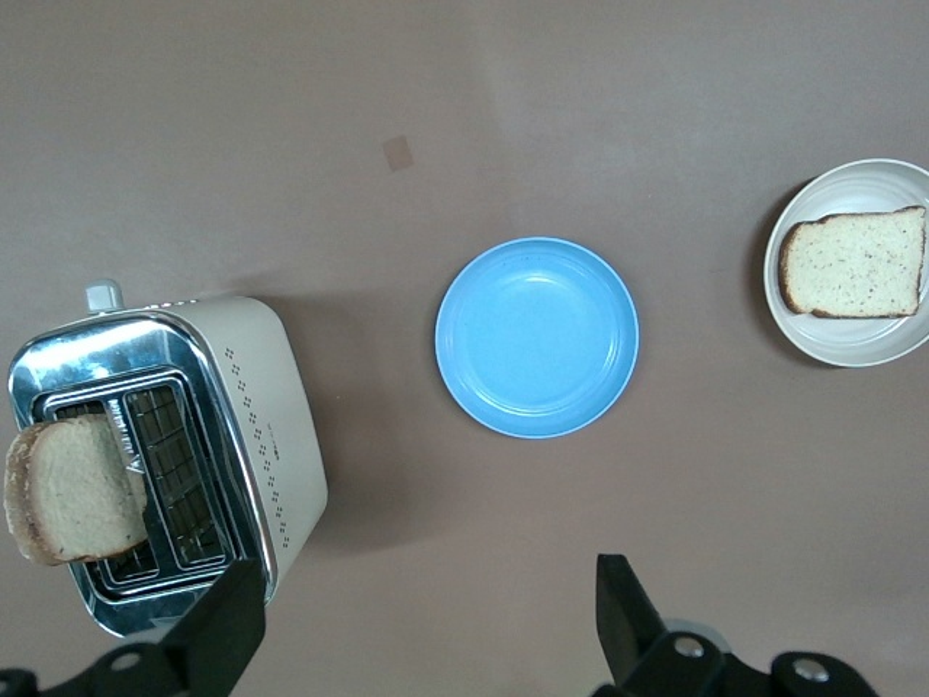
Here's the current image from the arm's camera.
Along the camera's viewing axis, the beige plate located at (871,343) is 0.563 m out.
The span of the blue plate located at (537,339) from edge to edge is 0.202 m.
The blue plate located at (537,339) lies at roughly 0.565 m from the camera.
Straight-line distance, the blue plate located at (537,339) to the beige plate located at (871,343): 0.337 m.
